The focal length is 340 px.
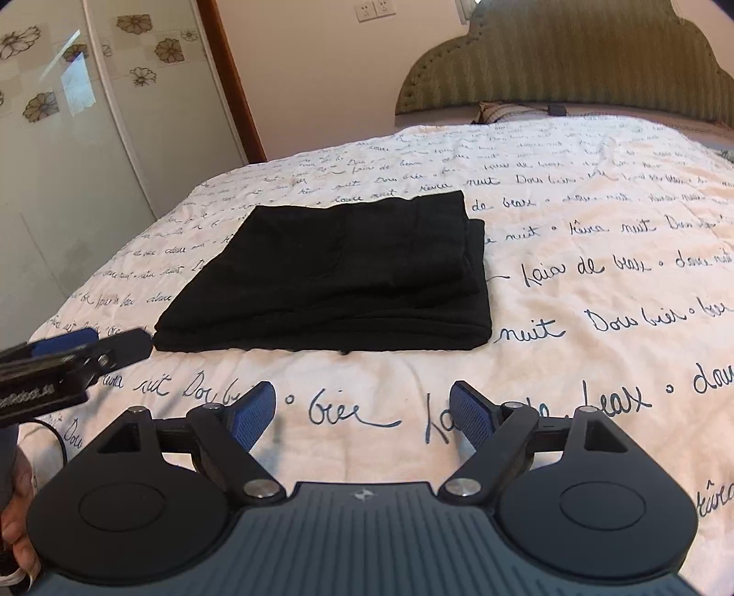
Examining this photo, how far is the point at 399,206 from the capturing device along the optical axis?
1.013 ft

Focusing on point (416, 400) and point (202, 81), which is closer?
point (416, 400)

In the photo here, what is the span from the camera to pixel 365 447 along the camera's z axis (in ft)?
0.535

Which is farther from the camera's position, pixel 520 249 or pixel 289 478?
pixel 520 249

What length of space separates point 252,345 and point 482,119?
134.8 centimetres

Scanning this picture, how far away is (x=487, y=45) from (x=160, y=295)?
1.524 m

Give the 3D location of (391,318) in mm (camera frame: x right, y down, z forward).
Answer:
(17, 6, 223)

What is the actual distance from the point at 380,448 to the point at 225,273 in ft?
0.782

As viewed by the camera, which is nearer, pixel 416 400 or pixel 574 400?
pixel 574 400

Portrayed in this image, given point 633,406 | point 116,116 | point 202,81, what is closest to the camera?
point 633,406

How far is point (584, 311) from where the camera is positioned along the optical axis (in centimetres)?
19.4

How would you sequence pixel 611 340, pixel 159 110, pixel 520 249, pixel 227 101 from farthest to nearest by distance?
pixel 227 101 > pixel 159 110 > pixel 520 249 > pixel 611 340

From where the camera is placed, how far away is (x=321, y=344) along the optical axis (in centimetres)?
23.2

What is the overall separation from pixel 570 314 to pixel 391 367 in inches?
4.86

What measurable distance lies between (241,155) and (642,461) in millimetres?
1897

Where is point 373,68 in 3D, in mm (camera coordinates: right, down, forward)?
(37, -1106, 1292)

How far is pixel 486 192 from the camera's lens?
0.369 meters

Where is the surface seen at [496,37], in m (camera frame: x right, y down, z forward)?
(0.557, -1.157, 1.039)

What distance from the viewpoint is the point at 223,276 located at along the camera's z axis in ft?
1.043

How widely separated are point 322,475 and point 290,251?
0.221 m

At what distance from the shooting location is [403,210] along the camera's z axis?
0.302 m

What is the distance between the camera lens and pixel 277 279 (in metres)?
0.282

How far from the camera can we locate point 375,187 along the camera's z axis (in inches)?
18.49
